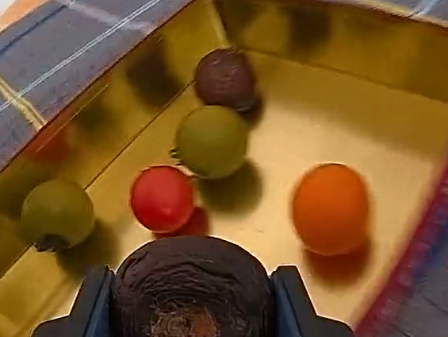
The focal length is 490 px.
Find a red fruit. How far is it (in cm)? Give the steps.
Pixel: (162, 197)
Endpoints: (130, 199), (194, 199)
Apparent size = 194 − 130 = 64 px
Physical size ≈ 2.9 cm
Depth = focal length × physical size ÷ apparent size = 490 × 2.9 ÷ 64 = 22.2 cm
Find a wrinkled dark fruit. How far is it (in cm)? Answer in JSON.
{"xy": [193, 301], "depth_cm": 10.0}
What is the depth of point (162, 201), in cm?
21.5
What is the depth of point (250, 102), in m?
0.268
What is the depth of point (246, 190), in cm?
23.5
